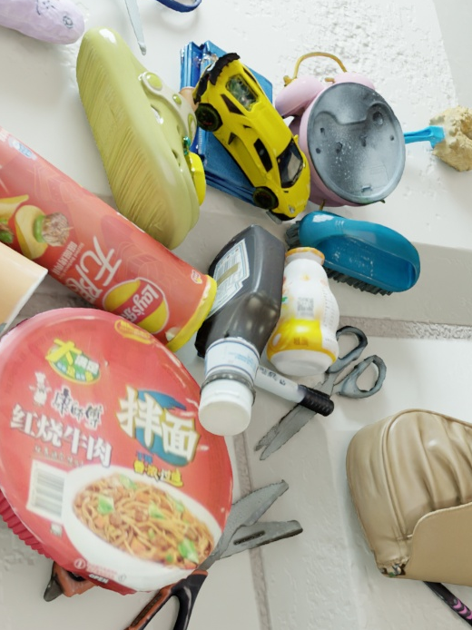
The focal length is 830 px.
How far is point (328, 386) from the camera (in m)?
0.730
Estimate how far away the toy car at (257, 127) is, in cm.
72.4
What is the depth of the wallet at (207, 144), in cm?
75.8
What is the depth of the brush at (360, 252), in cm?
78.2
